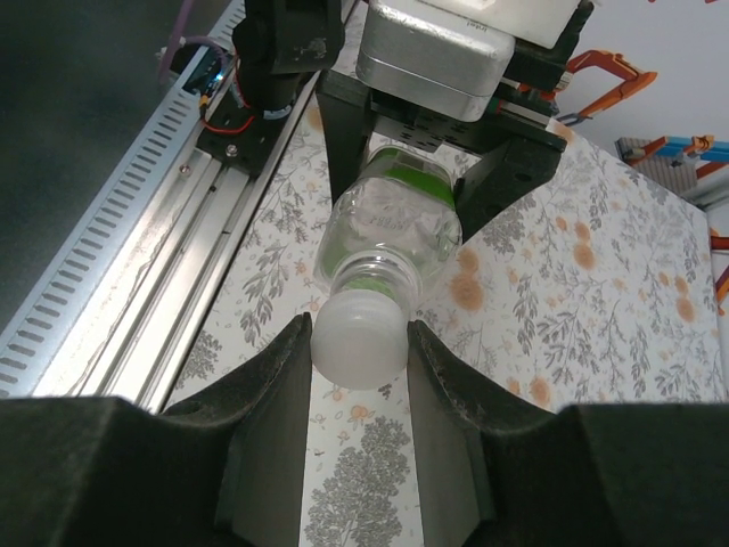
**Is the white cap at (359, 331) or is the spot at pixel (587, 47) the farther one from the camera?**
Comparing how far the white cap at (359, 331) and the spot at pixel (587, 47) are from the camera, the farther is the spot at pixel (587, 47).

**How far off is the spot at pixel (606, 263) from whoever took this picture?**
The camera sees the spot at pixel (606, 263) at a depth of 64.6 centimetres.

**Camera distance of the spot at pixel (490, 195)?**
The camera is separated from the spot at pixel (490, 195) by 20.9 centimetres.

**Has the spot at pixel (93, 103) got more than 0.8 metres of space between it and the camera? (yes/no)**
No

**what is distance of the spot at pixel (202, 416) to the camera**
The spot at pixel (202, 416) sits 7.0 centimetres from the camera.

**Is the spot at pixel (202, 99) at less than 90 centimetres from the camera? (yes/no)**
Yes

